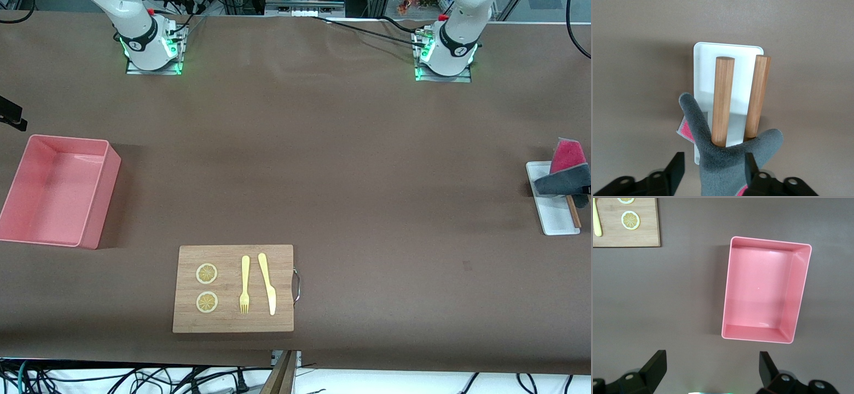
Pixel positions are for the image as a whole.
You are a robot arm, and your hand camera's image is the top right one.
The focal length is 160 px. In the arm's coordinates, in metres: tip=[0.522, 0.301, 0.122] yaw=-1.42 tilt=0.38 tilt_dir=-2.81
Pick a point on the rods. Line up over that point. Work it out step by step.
Rods: pixel (723, 98)
Spot straight below the gripper: (714, 159)
Offset right in the image ~ 0.010 m
Offset up in the image ~ 0.072 m
Image right, in the arm's axes = (cos(yaw), sin(yaw)) = (cos(-1.42), sin(-1.42)) = (0.150, -0.989)
Image up, in the arm's axes = (-sin(yaw), cos(yaw)) = (0.989, 0.150)
Move = offset right * image right + offset up * image up = 0.010 * (0.150, -0.989) + 0.072 * (0.989, 0.150) = (0.073, 0.001) m
Target = tip + move = (0.522, 0.301) + (0.073, 0.001) = (0.595, 0.302) m
Length of the move = sqrt(0.073**2 + 0.001**2) = 0.073 m
Lined up to begin with (within 0.02 m)? 0.073 >= 0.02, so no
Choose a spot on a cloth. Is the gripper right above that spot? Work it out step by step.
Cloth: pixel (731, 159)
Spot straight below the gripper: (714, 159)
Offset right in the image ~ 0.016 m
Offset up in the image ~ 0.009 m
Image right, in the arm's axes = (cos(yaw), sin(yaw)) = (cos(-1.42), sin(-1.42)) = (0.150, -0.989)
Image up, in the arm's axes = (-sin(yaw), cos(yaw)) = (0.989, 0.150)
Move = offset right * image right + offset up * image up = 0.016 * (0.150, -0.989) + 0.009 * (0.989, 0.150) = (0.011, -0.014) m
Target = tip + move = (0.522, 0.301) + (0.011, -0.014) = (0.533, 0.287) m
Length of the move = sqrt(0.011**2 + (-0.014)**2) = 0.018 m
Lined up (within 0.02 m)? 0.018 < 0.02, so yes
